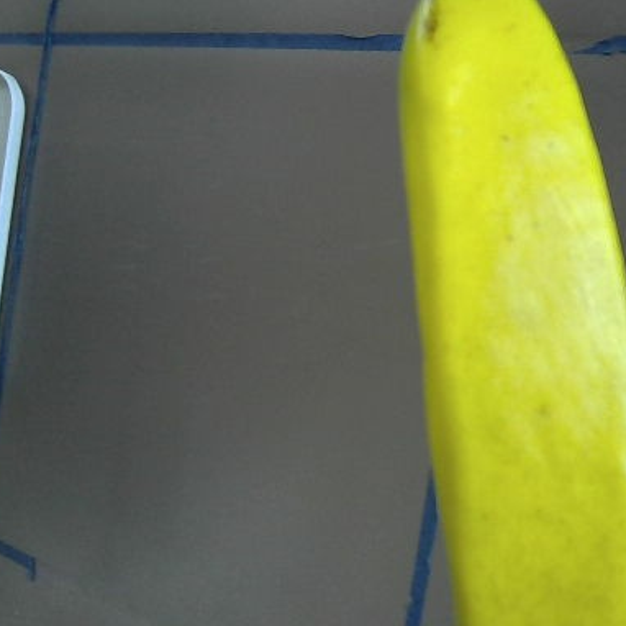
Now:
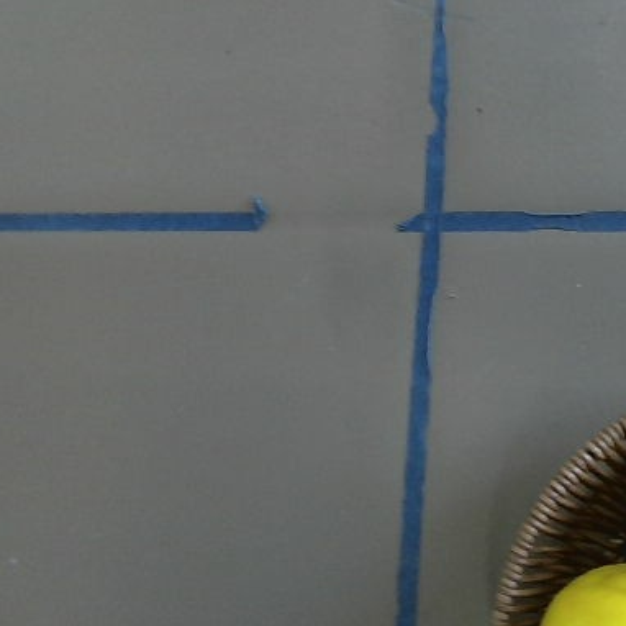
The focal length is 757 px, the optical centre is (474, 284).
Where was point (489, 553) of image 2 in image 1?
out of view
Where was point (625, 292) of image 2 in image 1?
out of view
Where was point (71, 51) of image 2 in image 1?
out of view
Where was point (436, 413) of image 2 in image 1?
out of view
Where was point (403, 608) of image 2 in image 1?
out of view
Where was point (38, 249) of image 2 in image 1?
out of view
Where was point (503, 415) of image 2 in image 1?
out of view
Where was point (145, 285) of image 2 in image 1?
out of view
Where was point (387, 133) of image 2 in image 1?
out of view
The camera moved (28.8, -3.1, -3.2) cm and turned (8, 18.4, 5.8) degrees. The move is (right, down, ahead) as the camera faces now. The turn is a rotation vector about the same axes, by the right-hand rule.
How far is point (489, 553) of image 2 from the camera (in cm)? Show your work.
Match in image 1: out of view, so can't triangulate
Depth by eye: about 34.8 cm
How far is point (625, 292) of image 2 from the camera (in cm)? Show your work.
Match in image 1: out of view, so can't triangulate
Depth by eye: about 35.6 cm
